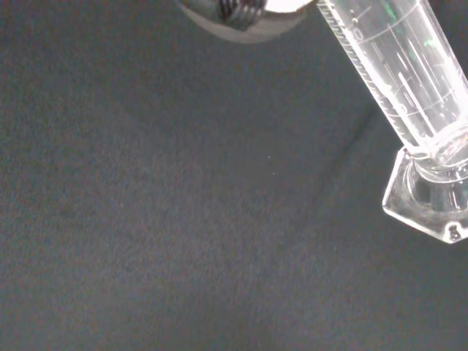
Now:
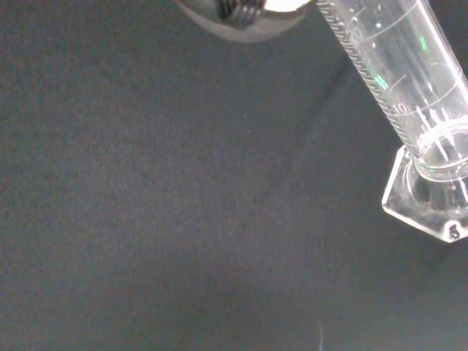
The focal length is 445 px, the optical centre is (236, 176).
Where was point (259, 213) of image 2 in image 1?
[282, 261]
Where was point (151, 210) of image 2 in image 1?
[169, 253]
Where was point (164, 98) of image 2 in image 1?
[186, 136]
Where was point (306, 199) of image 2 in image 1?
[333, 249]
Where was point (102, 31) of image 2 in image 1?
[128, 67]
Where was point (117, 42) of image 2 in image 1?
[142, 79]
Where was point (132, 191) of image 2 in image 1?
[150, 231]
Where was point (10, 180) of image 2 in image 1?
[27, 215]
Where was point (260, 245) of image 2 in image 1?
[283, 296]
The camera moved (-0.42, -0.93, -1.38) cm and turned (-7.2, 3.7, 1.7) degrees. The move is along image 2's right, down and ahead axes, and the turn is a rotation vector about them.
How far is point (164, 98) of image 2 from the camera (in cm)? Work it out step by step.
In image 1: (186, 136)
Lens distortion: small
With the camera's turn undone = (186, 136) rotated by (7.2, -3.7, -1.7) degrees = (153, 80)
Disparity in y = 80 - 98 = -18 px
Pixels from centre = 80 - 176 = -96 px
Depth = (focal length * move down - pixels from centre * move ahead) / disparity = (445 * (-0.93) - (-96) * (-1.38)) / (-18) = (-413.85 - 132.48) / (-18) = -546.33 / (-18) = 30.4 cm
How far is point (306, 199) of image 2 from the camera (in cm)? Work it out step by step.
In image 1: (333, 249)
Lens distortion: small
With the camera's turn undone = (333, 249) rotated by (7.2, -3.7, -1.7) degrees = (304, 190)
Disparity in y = 190 - 199 = -9 px, too small to triangulate
Estimated depth: about 36.9 cm
